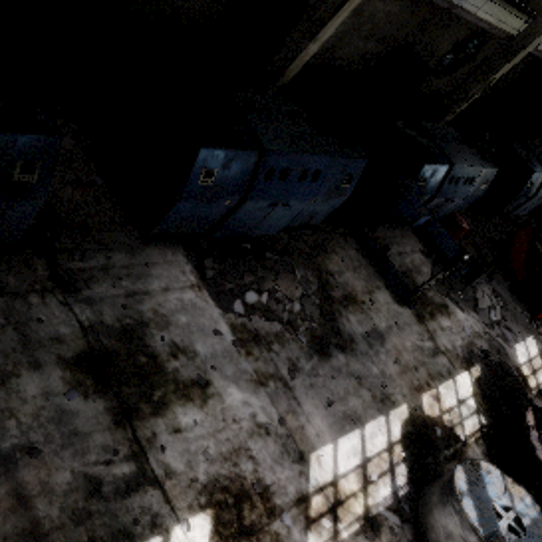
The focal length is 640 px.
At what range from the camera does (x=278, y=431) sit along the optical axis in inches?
375

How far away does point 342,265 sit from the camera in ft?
46.3

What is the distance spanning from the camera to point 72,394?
728cm

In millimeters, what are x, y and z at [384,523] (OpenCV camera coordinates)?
(1654, 3925, 9956)

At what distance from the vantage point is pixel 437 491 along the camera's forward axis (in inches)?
413

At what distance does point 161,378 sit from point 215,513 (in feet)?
6.28

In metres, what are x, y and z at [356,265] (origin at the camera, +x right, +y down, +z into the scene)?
(1.72, -0.03, 14.57)

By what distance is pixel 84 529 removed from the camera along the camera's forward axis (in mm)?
6401

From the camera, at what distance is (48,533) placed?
6090mm

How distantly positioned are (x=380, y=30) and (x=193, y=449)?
16.1 metres

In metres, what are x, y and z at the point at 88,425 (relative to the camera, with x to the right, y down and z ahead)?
(-2.20, 1.88, 7.22)

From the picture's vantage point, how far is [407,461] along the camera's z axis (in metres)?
11.4

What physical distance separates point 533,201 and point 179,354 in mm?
19406

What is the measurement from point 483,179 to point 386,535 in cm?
1234

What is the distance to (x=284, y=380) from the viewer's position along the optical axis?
1038 cm

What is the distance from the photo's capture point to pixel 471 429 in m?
13.6
